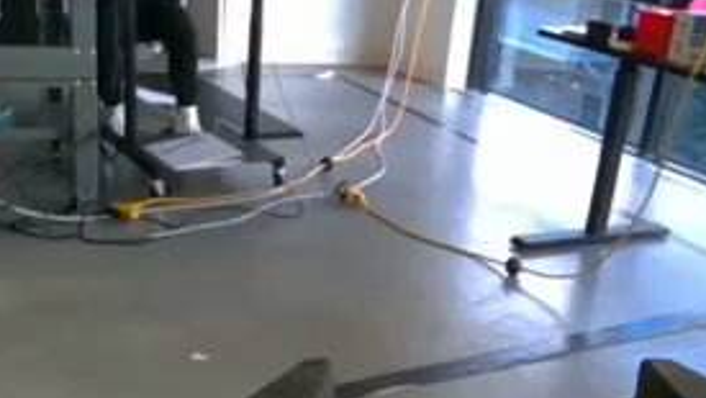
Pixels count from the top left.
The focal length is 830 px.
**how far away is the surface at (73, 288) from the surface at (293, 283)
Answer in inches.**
about 25.4in

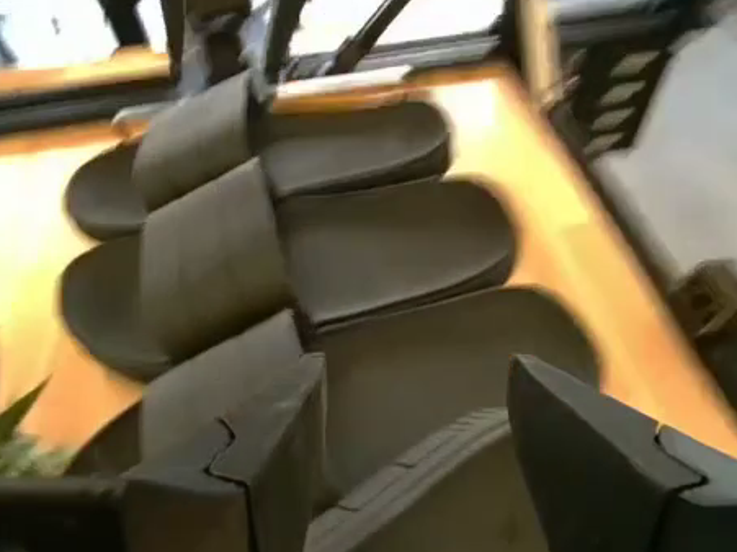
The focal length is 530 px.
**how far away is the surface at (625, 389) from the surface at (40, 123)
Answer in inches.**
about 28.3in

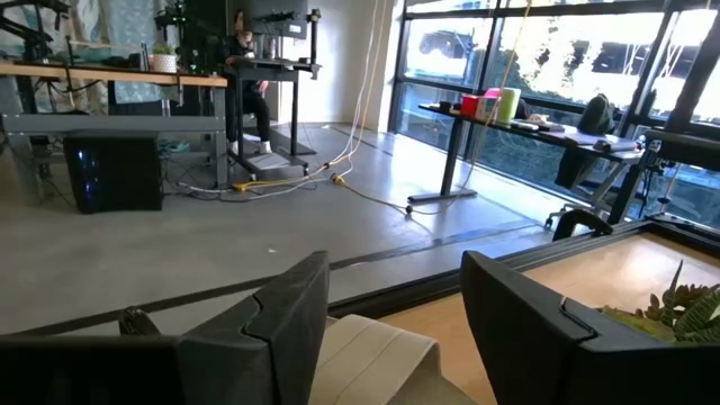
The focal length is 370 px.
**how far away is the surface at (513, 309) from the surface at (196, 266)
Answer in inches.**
about 81.4in

